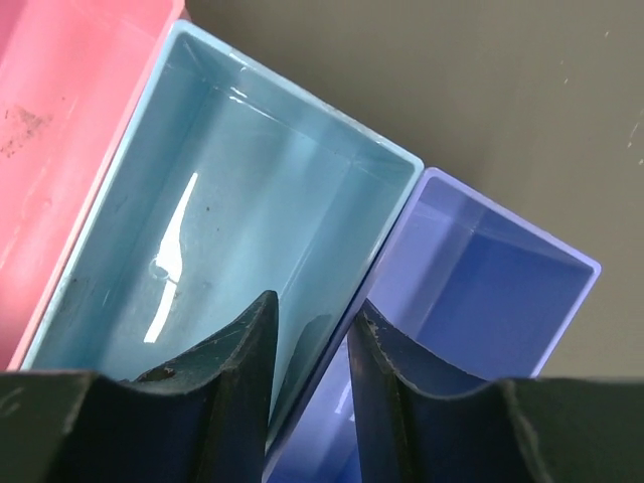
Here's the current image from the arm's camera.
The point at (505, 154) appears at a camera distance of 19.3 cm.
Of the two, the point at (218, 122) and the point at (590, 312), the farther is the point at (590, 312).
The point at (379, 188) lies at roughly 13.6 cm from the camera.
The direct distance between the point at (379, 188) and the point at (218, 122) works out to 7.6 cm.
The point at (598, 41) has a depth from the camera of 18.9 cm.
Comparing the point at (556, 122) and the point at (66, 349), the smaller distance from the camera belongs to the point at (66, 349).
